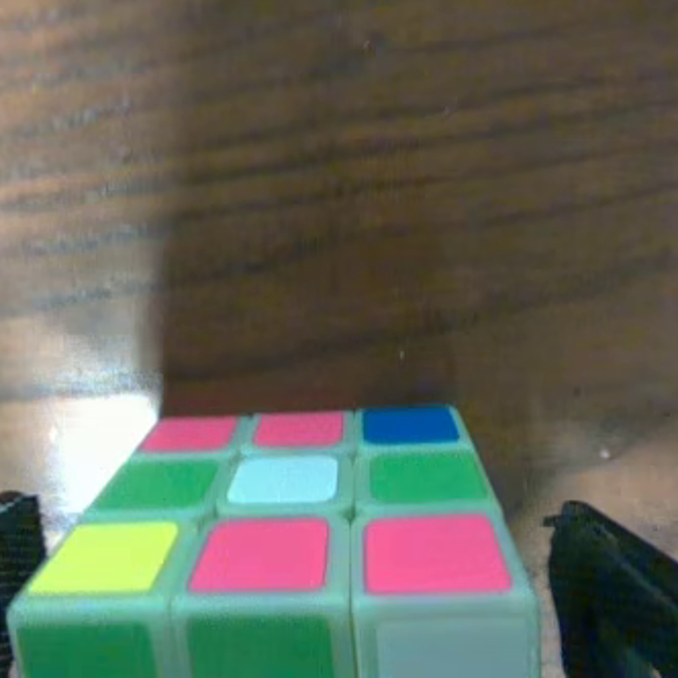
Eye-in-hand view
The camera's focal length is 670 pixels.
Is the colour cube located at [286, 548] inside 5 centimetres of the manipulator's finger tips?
Yes.
